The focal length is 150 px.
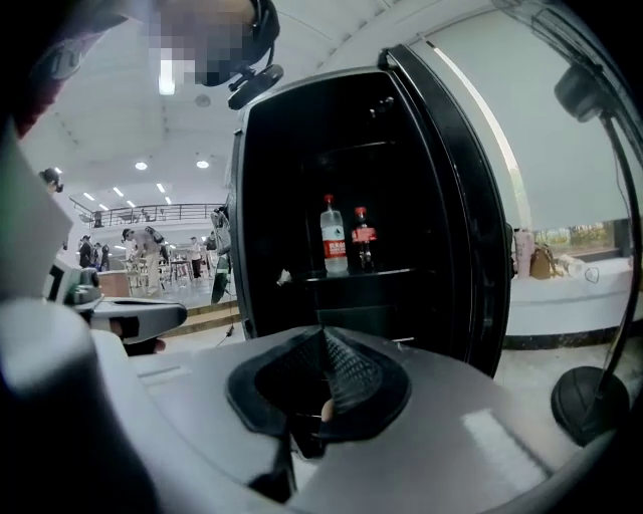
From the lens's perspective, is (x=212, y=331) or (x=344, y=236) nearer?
(x=344, y=236)

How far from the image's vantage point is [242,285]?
0.244 metres

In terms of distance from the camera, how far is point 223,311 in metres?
1.630

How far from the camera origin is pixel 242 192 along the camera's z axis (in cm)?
24.7

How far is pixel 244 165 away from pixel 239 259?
183 millimetres

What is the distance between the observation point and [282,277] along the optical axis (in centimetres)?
33.4

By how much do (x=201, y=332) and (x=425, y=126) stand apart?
212.3cm

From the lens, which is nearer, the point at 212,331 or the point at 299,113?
the point at 299,113

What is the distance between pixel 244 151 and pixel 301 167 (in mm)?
244

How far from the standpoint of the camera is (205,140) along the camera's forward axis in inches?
69.54

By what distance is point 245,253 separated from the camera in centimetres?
24.3

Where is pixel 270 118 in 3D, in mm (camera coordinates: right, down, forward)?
(-134, -332, 291)

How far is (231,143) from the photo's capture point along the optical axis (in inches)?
80.42

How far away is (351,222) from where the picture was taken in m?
0.424

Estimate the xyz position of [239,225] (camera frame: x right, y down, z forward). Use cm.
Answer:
(-15.0, -4.8, 24.4)

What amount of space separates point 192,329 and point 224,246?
107.3cm

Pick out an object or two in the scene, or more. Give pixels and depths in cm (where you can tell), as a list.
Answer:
- cola bottle [363,238]: 36.2 cm
- dark shelf [352,275]
- clear bottle [333,236]
